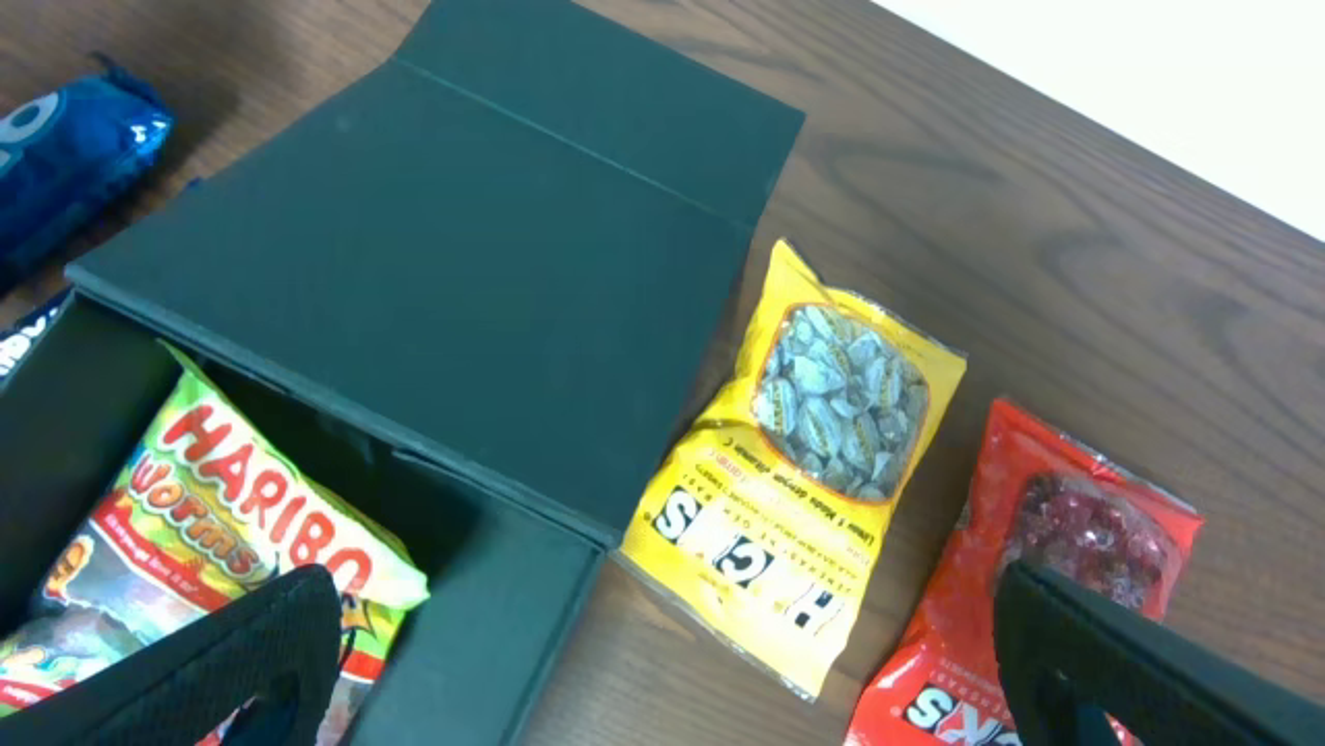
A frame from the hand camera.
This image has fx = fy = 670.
[request] If the arm is centered on the yellow sweet packet at x=756, y=529 and needs to be centered on the lid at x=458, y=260, does it move left or right in the camera view?
(1) right
(2) left
[reply] 2
[request] If the arm picks up the blue Oreo packet at x=79, y=135 and sets it down on the lid, is its sideways motion in the image rightward?
(1) yes
(2) no
[reply] 1
